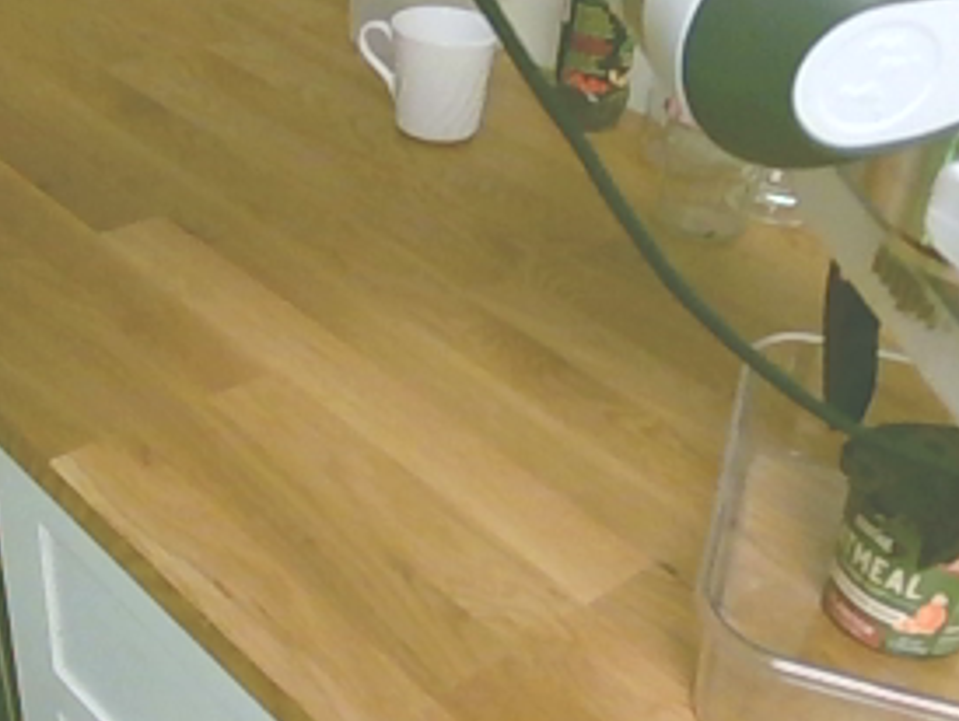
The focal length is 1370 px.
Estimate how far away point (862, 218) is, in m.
0.54
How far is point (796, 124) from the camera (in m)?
0.37
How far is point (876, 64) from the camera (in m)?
0.36
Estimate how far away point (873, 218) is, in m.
0.53
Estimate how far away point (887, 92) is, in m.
0.36
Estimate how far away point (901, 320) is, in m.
0.53
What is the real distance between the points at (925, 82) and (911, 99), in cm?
0.6
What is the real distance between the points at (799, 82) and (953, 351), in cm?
17.8
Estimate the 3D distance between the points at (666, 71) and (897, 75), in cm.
6.2
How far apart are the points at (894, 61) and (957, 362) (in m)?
0.17
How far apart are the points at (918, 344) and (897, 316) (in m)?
0.02
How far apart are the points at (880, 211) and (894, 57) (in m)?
0.17
